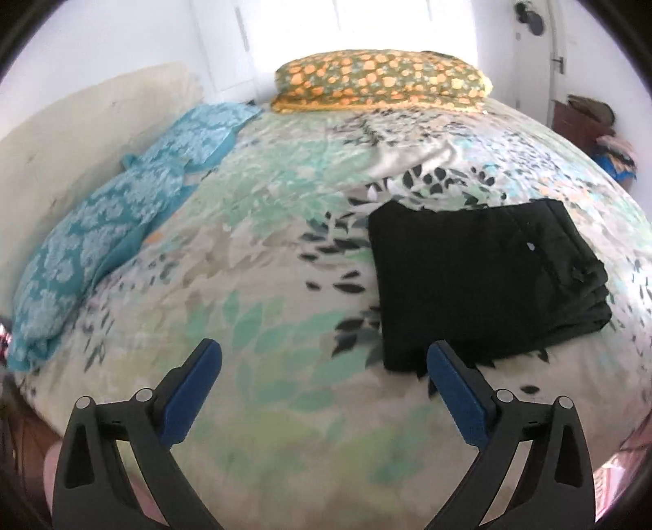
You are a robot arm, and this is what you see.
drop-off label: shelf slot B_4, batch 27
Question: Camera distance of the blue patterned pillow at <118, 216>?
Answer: That's 464 millimetres.

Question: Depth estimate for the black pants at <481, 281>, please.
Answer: It's 226 millimetres away.

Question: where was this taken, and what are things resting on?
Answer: it's a bedroom, with things resting on a bed.

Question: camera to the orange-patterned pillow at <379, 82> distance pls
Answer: 762 millimetres, roughly.

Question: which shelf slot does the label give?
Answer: slot B_4

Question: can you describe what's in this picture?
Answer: a gripper with blue pads is open in front of a bed with a leafy printed sheet, a folded black garment and two patterned pillows.

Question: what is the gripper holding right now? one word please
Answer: nothing

